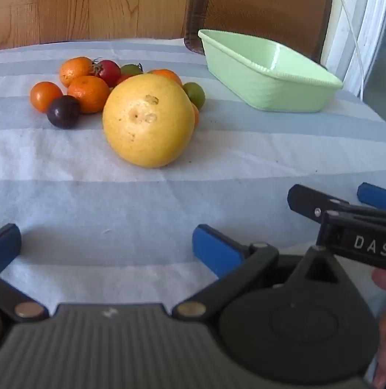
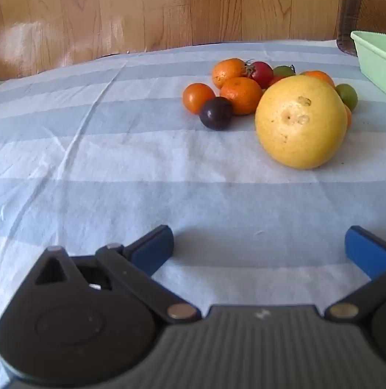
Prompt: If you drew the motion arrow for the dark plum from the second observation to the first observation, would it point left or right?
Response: left

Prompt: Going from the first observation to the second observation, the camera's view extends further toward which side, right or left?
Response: left

